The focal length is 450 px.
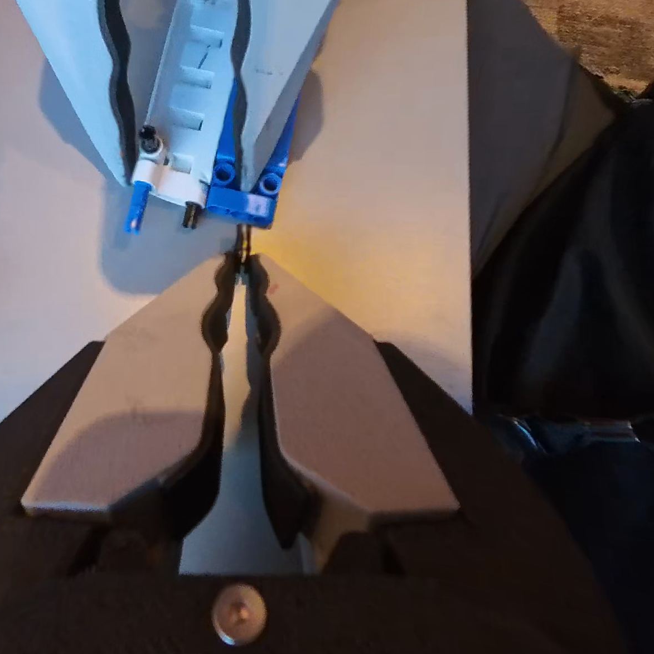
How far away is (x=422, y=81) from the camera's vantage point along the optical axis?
0.578 feet

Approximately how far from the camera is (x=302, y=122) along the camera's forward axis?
162 mm

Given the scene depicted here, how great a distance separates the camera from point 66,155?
13.7cm

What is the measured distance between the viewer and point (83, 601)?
48mm

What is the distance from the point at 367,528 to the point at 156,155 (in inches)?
4.72

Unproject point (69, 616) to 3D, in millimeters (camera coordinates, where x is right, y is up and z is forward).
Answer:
(-29, -32, 47)

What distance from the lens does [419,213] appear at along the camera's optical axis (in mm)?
171

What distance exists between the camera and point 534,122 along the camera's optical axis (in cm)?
25.5

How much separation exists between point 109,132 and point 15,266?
5.5cm

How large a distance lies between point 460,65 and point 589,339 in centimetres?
11.6

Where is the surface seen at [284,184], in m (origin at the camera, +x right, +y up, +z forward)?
(-0.016, 0.052, 0.158)

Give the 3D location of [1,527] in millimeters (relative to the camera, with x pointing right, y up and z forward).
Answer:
(-45, -28, 56)

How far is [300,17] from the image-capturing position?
0.105 metres

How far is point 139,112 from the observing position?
0.145 metres

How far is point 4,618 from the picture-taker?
0.149 feet
